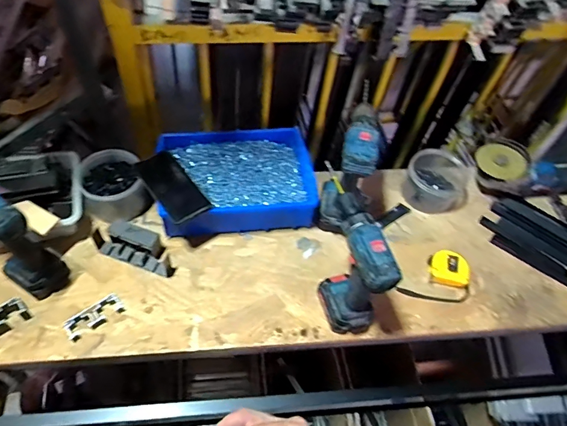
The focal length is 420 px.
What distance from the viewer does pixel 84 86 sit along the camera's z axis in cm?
68.2

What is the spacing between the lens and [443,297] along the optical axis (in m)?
0.789

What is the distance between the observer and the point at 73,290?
0.719 metres

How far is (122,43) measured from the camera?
2.638 ft

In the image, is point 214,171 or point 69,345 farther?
point 214,171

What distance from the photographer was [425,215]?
35.23 inches

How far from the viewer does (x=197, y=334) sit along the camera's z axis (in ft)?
2.281

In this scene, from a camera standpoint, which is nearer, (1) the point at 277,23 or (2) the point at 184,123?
(1) the point at 277,23

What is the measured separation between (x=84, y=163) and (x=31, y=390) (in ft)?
2.240

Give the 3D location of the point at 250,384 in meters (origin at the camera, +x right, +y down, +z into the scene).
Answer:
(-0.098, 0.499, 1.227)

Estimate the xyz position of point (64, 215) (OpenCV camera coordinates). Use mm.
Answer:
(-386, 5, 722)

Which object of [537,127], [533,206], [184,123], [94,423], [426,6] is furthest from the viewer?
[537,127]

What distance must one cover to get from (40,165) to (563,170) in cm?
103.7

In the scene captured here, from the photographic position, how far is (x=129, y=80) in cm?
87.7

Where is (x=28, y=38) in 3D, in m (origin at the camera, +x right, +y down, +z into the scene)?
(-0.572, -0.390, 0.914)

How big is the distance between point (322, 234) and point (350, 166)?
0.641 feet

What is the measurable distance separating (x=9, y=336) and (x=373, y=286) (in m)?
0.578

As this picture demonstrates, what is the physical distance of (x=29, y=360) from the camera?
63.7 centimetres

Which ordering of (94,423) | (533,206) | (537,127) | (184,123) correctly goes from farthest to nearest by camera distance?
(537,127) > (184,123) > (533,206) > (94,423)

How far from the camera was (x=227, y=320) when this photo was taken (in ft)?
2.364

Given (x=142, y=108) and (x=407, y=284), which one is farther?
(x=142, y=108)

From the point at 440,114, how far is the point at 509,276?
54.53 inches

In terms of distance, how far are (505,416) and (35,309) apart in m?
1.124
